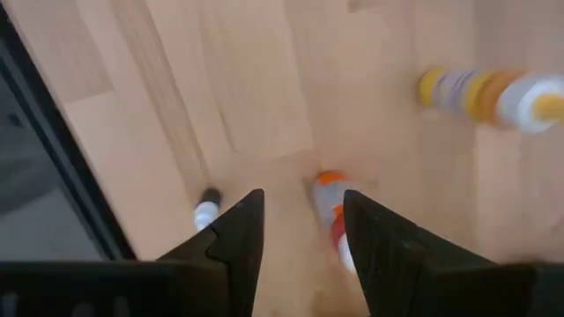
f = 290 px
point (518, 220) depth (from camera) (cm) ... 28.7
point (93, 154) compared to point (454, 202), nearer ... point (93, 154)
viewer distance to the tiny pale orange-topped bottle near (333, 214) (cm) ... 20.6
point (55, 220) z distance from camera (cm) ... 24.9
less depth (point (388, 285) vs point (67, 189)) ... point (388, 285)
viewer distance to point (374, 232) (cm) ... 7.7
